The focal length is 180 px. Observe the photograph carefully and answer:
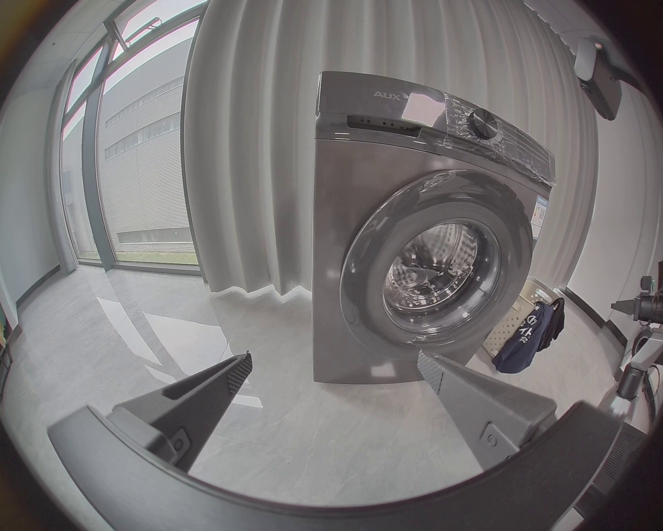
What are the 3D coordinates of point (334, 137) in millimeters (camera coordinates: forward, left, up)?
(250, -6, 203)

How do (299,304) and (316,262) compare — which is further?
(299,304)

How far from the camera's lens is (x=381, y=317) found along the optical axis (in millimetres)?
394

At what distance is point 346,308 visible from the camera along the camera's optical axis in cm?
36.2

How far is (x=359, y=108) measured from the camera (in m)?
0.219

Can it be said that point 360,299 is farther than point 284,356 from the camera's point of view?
No

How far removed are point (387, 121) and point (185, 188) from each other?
1.092m

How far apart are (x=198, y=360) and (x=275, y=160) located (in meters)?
0.922

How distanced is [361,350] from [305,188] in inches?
27.26

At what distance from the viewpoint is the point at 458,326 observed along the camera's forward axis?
416 mm

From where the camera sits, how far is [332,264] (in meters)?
0.355

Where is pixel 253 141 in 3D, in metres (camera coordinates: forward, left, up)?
(0.683, 0.353, 0.562)

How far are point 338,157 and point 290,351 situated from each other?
0.721 m

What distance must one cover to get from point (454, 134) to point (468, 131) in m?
0.035

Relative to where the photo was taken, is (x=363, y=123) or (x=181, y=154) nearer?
(x=363, y=123)

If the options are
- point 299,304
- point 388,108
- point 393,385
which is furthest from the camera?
point 299,304

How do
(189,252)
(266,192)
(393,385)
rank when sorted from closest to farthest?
(393,385) → (266,192) → (189,252)

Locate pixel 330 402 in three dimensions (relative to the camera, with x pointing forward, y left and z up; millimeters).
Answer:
(523, 2, -471)

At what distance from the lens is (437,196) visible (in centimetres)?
27.1

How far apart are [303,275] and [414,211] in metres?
0.798

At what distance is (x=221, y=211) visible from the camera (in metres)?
0.820

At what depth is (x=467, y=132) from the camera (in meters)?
0.220

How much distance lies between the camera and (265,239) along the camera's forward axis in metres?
0.914
